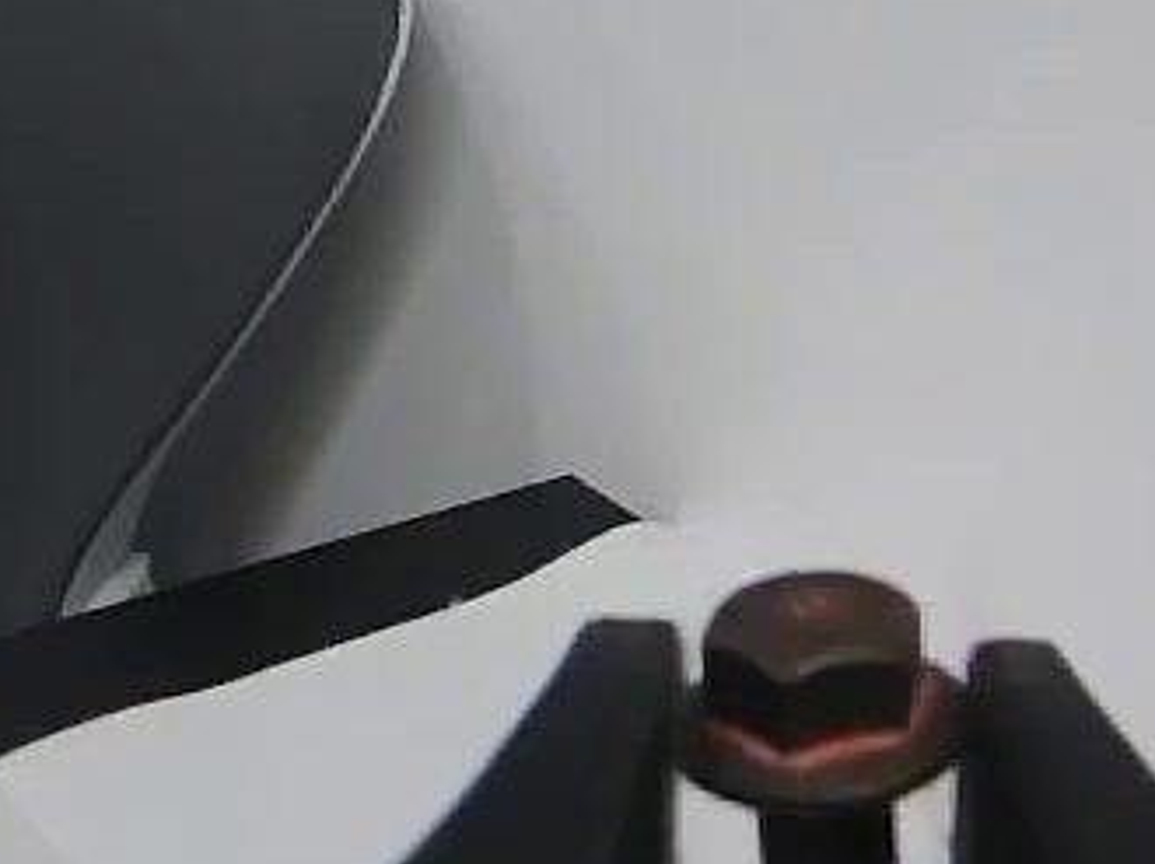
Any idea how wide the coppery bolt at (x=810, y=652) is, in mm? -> Roughly 14 millimeters.
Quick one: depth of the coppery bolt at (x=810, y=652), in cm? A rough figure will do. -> Roughly 11 centimeters.
